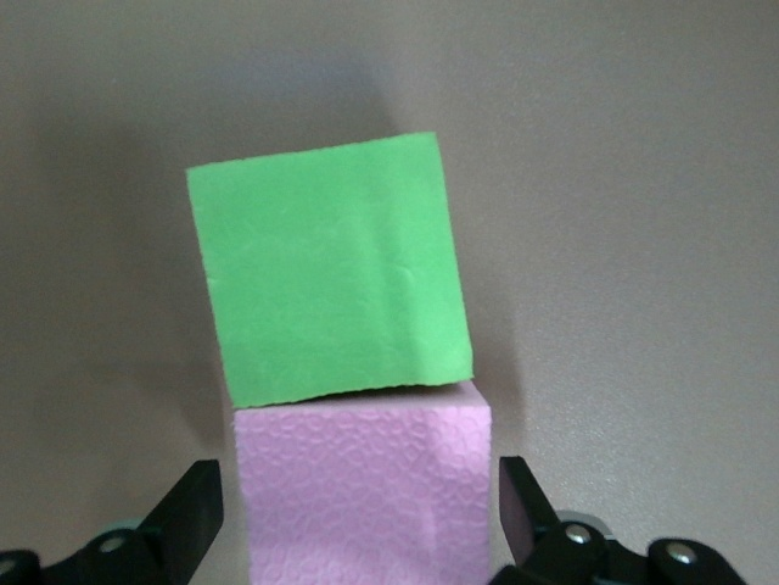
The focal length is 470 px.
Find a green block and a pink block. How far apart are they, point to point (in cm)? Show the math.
Green block: pixel (330, 269), depth ~ 11.0 cm
Pink block: pixel (366, 482), depth ~ 10.8 cm
Offset across the image ~ 5.0 cm
Depth offset = 11.0 - 10.8 = 0.2 cm
Straight-line distance = sqrt(offset across the image**2 + depth offset**2) = sqrt(5.0**2 + 0.2**2) = 5.0 cm
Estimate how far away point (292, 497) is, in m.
0.109
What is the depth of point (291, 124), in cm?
17.2
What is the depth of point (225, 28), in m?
0.173
